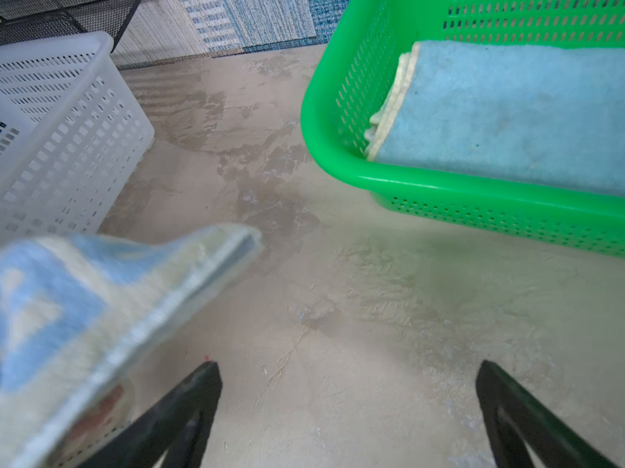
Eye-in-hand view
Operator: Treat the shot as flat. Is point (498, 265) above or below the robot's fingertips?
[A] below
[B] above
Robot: [B]
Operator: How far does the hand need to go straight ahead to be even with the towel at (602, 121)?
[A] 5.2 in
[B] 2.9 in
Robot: [A]
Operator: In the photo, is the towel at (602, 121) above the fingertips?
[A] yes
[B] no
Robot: [A]
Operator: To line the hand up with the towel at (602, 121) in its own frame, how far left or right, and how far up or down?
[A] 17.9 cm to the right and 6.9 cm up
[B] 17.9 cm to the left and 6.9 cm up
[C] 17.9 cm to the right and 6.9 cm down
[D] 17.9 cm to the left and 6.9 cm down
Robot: [A]
